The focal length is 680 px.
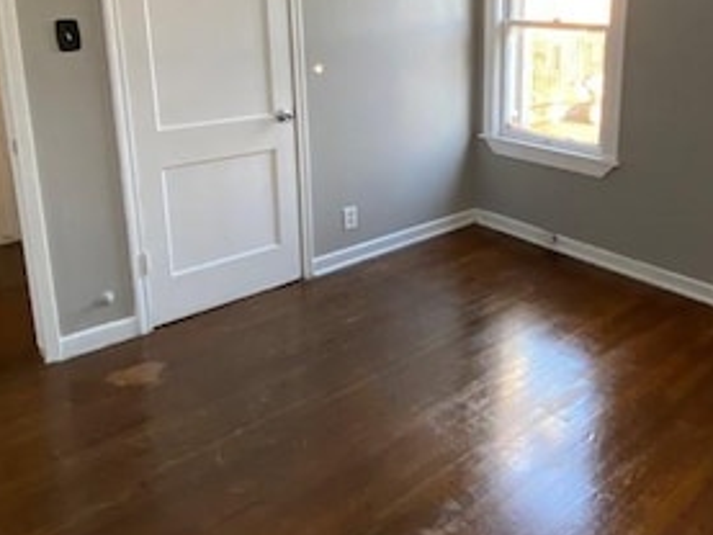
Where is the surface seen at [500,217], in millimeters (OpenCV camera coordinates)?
(931, -332, 4250)

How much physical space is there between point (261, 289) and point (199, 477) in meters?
1.36

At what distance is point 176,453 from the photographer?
251 centimetres

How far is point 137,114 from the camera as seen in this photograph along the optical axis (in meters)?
3.02

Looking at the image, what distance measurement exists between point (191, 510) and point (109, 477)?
34cm

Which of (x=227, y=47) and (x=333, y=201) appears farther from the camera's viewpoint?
(x=333, y=201)

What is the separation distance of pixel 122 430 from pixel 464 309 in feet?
4.92

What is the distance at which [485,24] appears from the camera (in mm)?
3863

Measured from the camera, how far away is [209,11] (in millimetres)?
3036

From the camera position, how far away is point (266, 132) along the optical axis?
3401 mm

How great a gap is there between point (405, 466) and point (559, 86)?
2.32 meters

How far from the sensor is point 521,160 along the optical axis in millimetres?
3971

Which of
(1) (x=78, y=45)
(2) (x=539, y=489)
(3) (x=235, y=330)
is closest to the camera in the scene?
(2) (x=539, y=489)

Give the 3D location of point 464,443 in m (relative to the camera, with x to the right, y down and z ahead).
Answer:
(0.39, 0.57, 2.40)

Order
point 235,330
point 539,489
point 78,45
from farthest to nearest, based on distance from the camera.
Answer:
1. point 235,330
2. point 78,45
3. point 539,489

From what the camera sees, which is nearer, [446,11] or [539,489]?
[539,489]

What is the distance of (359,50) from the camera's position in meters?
3.54

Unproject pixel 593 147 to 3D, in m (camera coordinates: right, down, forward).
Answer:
(1.31, -0.66, 3.54)

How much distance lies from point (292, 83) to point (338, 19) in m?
0.42

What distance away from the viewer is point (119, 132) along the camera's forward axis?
2986 millimetres

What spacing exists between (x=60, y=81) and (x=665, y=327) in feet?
8.98

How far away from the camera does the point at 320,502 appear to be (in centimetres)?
223
